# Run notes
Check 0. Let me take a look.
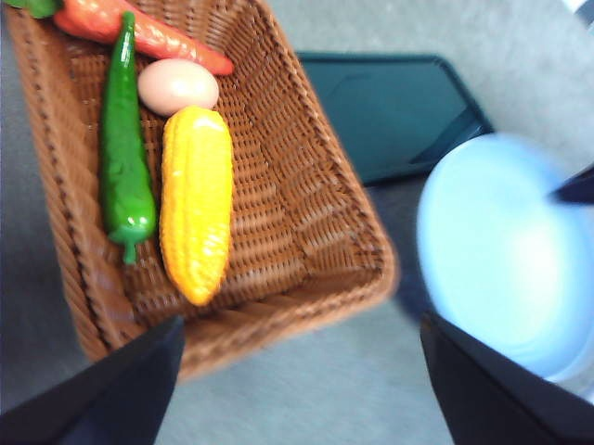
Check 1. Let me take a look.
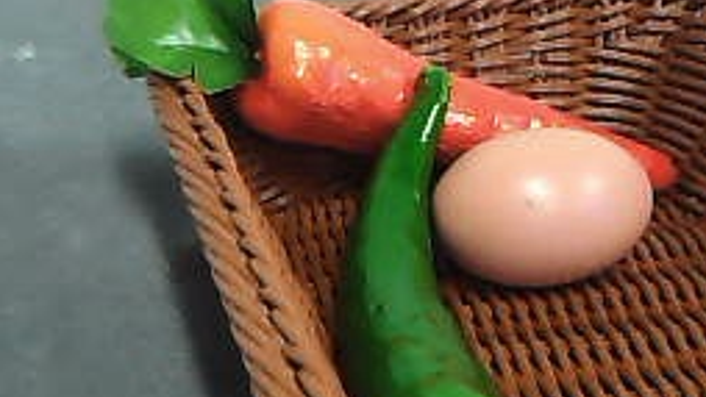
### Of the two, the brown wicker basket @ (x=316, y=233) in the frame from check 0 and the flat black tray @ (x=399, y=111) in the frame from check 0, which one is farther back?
flat black tray

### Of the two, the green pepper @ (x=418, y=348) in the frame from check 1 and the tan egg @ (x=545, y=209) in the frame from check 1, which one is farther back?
tan egg

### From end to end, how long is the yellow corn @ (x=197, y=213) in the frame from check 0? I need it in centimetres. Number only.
13.3

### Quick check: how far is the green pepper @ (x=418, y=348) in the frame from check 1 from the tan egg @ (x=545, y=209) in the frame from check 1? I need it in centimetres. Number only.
7.3

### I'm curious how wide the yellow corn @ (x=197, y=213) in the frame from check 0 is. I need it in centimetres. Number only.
4.4

